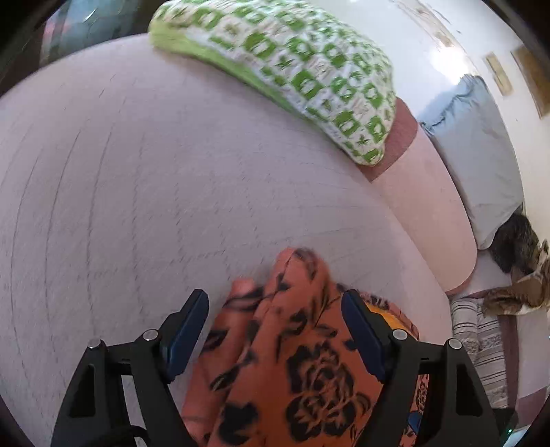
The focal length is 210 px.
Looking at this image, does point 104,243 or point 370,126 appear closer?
point 104,243

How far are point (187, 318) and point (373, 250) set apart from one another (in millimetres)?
333

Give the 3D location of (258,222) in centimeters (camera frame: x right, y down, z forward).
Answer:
(-1.6, -1.3, 21.3)

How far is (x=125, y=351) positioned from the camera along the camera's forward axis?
0.060m

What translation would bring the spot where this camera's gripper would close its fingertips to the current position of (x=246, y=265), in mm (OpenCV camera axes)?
(-24, -8, 55)

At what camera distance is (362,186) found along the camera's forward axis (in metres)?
0.427

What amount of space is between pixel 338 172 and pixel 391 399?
38.1 centimetres

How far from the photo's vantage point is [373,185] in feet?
1.706

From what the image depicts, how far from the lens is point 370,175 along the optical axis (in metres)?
0.513

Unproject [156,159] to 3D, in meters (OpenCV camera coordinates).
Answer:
(-0.112, -0.073, 0.170)

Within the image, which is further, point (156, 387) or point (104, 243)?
point (104, 243)

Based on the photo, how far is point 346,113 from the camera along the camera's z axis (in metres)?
0.319

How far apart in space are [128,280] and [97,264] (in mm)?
28

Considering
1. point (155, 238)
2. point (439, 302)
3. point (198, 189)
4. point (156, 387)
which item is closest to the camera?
point (156, 387)

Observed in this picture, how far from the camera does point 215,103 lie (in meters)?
0.249

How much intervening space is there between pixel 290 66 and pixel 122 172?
0.292 metres

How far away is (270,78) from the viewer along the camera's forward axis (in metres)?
0.278

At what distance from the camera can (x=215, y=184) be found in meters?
0.201

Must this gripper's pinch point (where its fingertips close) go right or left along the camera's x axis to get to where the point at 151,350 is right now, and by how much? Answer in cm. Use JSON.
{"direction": "left", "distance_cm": 4.6}

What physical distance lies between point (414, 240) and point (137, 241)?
28.15 inches

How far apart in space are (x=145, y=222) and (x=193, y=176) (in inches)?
2.63

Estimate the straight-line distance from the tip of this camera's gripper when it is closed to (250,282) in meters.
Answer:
0.035

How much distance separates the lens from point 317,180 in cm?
31.5

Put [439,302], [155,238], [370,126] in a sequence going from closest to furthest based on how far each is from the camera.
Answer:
[155,238], [370,126], [439,302]

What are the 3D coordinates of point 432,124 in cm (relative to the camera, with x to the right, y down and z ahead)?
(54.0, -37.9, 48.9)

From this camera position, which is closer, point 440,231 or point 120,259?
point 120,259

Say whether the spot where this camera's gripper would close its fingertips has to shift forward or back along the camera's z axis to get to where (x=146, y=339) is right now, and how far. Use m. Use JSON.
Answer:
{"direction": "back", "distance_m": 0.064}
